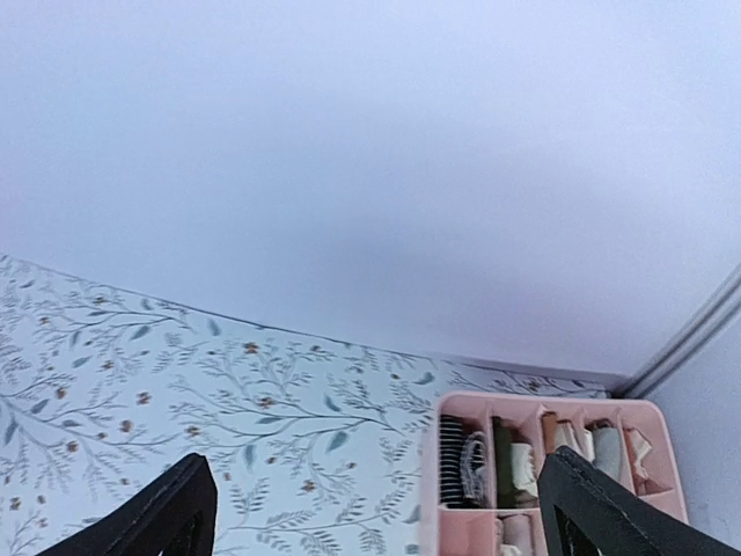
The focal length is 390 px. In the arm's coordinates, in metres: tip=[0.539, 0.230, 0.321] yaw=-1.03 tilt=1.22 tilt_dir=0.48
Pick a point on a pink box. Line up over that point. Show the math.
Pink box: pixel (448, 532)
Spot straight below the gripper: (324, 554)
Error right in the image ≈ 0.109 m
Error up in the image ≈ 0.016 m
Image right, in the arm's axes = (cos(yaw), sin(yaw)) = (cos(-1.03), sin(-1.03)) = (0.515, -0.857)
Image up, in the arm's axes = (-sin(yaw), cos(yaw)) = (0.857, 0.515)
Move = error right * image right + error up * image up = 0.109 * (0.515, -0.857) + 0.016 * (0.857, 0.515) = (0.070, -0.085) m
New position = tip + move = (0.539, 0.230) + (0.070, -0.085) = (0.609, 0.145) m
Length of the move = sqrt(0.070^2 + (-0.085)^2) = 0.110 m
Lined up before the move (within 0.02 m)? 0.110 >= 0.02, so no
